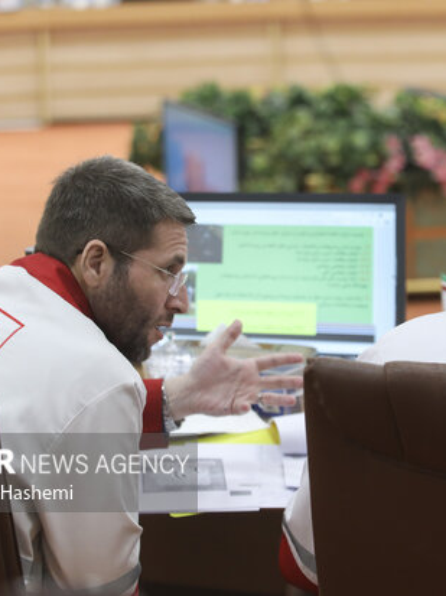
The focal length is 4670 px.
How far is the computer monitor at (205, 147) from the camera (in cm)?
1133.1
